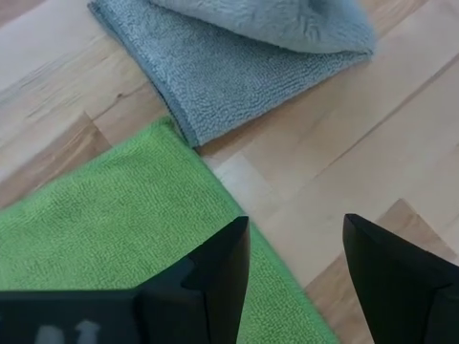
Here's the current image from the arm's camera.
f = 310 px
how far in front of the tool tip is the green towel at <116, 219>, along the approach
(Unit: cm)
Approximately 6.3 centimeters
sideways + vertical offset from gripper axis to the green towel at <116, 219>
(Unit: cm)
Left 9.8 centimeters, down 3.0 centimeters
